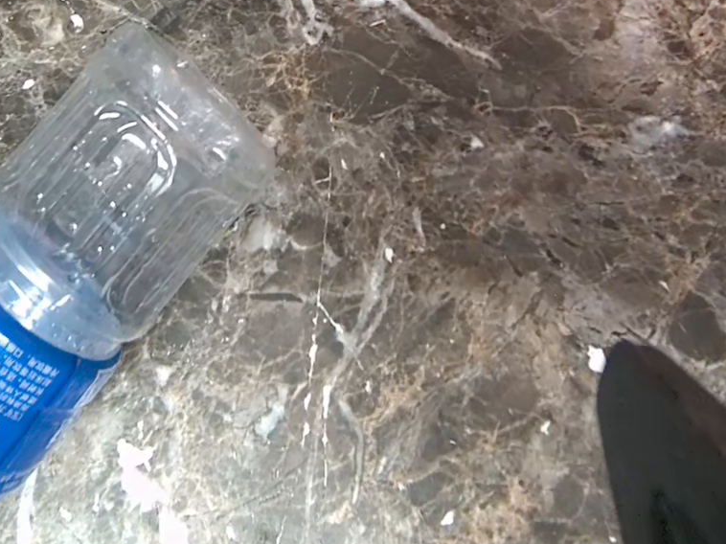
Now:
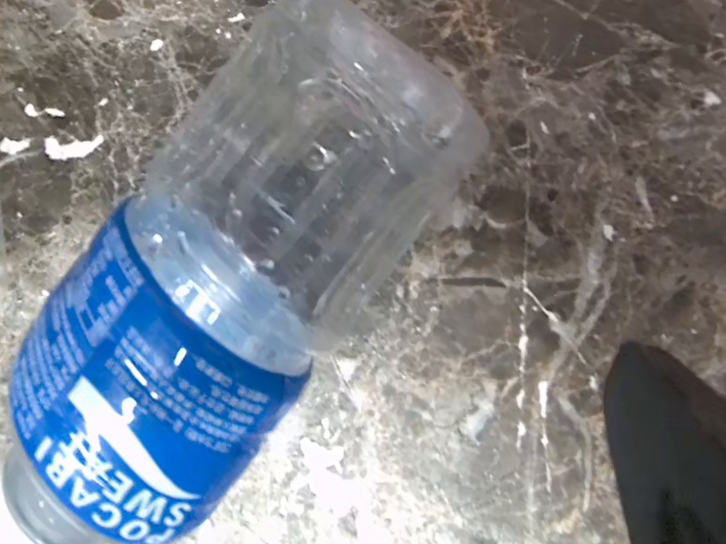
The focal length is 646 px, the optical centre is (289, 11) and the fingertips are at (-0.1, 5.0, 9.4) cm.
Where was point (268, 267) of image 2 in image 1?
[68, 259]
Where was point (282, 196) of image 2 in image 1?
[81, 199]
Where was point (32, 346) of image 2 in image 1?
out of view
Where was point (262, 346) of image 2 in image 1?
[58, 327]
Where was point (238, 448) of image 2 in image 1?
[33, 419]
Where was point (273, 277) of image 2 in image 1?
[71, 268]
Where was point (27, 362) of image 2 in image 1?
out of view
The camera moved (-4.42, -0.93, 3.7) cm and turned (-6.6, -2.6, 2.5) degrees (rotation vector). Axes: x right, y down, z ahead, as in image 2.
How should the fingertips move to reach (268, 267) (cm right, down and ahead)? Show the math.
Same point in image 1: (68, 259)
Lens distortion: small
With the camera's turn undone = (68, 259) rotated by (6.6, 2.6, -2.5) degrees = (117, 182)
Disparity in x = 117 - 268 = -151 px
Pixels from centre = 117 - 289 = -172 px
Depth = (focal length * move right - pixels from centre * move ahead) / disparity = (646 * (-4.42) - (-172) * 3.7) / (-151) = (-2855.32 - (-636.4)) / (-151) = -2218.92 / (-151) = 14.7 cm
Right of the camera: about -0.5 cm
Down from the camera: about 5.4 cm
Offset = (right, down, depth) - fingertips = (-0.5, 5.4, 14.7) - (-0.1, 5.0, 9.4) = (-0.4, 0.4, 5.3) cm
Is that point where the fingertips would close? no
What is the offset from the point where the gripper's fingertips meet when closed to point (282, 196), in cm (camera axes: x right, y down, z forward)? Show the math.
Same point in image 1: (81, 199)
Lens distortion: small
With the camera's turn undone = (81, 199) rotated by (6.6, 2.6, -2.5) degrees = (124, 127)
Disparity in x = 124 - 282 = -158 px
Pixels from centre = 124 - 289 = -165 px
Depth = (focal length * move right - pixels from centre * move ahead) / disparity = (646 * (-4.42) - (-165) * 3.7) / (-158) = (-2855.32 - (-610.5)) / (-158) = -2244.82 / (-158) = 14.2 cm
Right of the camera: about -0.2 cm
Down from the camera: about 3.8 cm
Offset = (right, down, depth) - fingertips = (-0.2, 3.8, 14.2) - (-0.1, 5.0, 9.4) = (-0.1, -1.2, 4.8) cm
Is that point where the fingertips would close? no
